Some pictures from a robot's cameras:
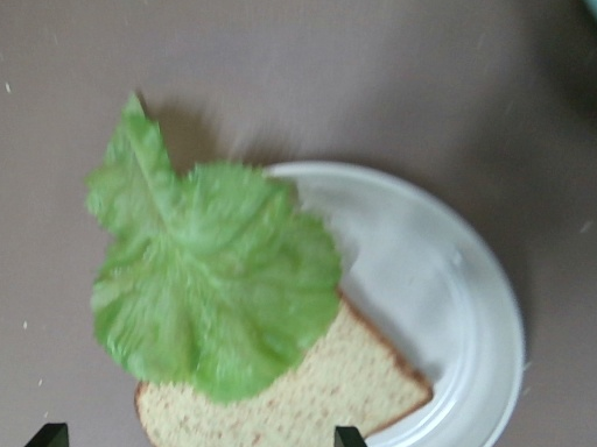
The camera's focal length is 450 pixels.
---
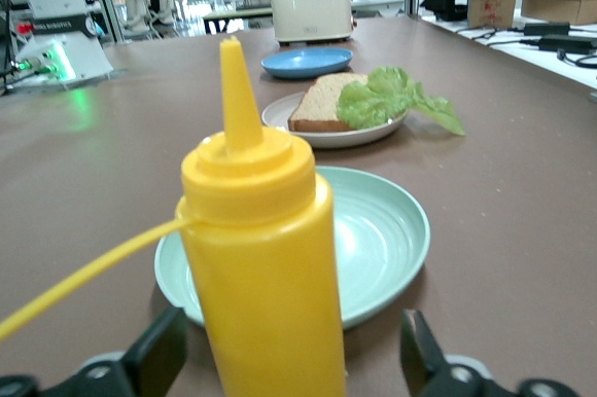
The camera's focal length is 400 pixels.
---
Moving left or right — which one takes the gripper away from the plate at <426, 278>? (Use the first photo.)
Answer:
left
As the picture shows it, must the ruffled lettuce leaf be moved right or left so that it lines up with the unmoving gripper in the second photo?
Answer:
left
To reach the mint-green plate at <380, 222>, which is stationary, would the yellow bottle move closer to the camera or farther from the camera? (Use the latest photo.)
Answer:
farther
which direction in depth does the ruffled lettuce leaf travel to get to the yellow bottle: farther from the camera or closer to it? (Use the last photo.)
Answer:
closer
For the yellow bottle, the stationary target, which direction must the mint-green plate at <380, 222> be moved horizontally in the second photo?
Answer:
left
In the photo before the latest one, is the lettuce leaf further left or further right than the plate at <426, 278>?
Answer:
left
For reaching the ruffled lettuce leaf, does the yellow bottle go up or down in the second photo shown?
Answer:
up
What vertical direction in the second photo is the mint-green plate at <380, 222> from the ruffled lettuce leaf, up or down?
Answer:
down
